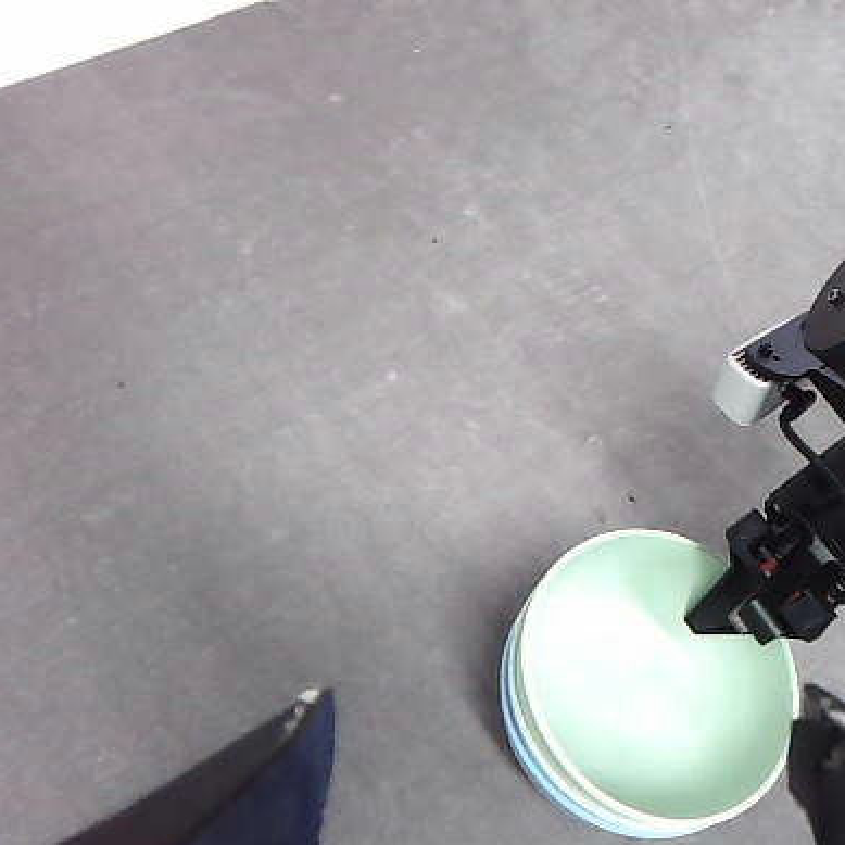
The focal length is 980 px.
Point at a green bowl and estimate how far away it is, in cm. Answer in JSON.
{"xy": [667, 717], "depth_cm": 48.0}
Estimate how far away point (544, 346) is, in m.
0.659
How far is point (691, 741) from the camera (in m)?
0.471
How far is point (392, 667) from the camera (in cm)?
52.3
